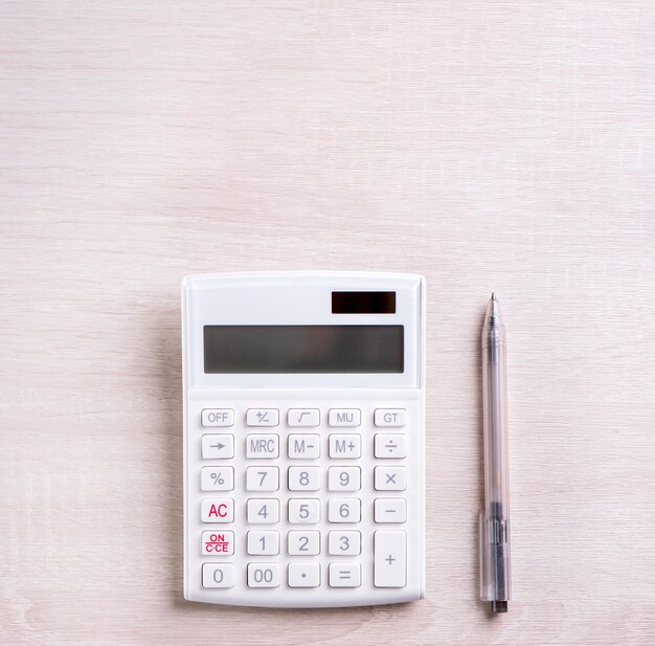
How far does the camera sit from the transparent pen in cm?
Around 40.8 cm
What's the z-distance of the calculator keypad from the camera in cm?
Around 39.9 cm
need distance the white calculator at (305, 439) to the calculator button at (389, 559)
I need it in cm.
Around 6.5 cm
Can you tell how far the calculator display screen is from the camera in cm?
Around 40.4 cm
From where this photo was taken, how far away is pixel (507, 257) in cm?
Around 41.9 cm
What's the 3D distance the calculator display screen at (303, 349) to the transparent pen at (495, 464) in cm?
Around 10.1 cm
What is the depth value of the calculator button at (389, 559) in cm?
Around 39.8 cm
How far from the camera would you say the white calculator is in cm?
Around 39.9 cm
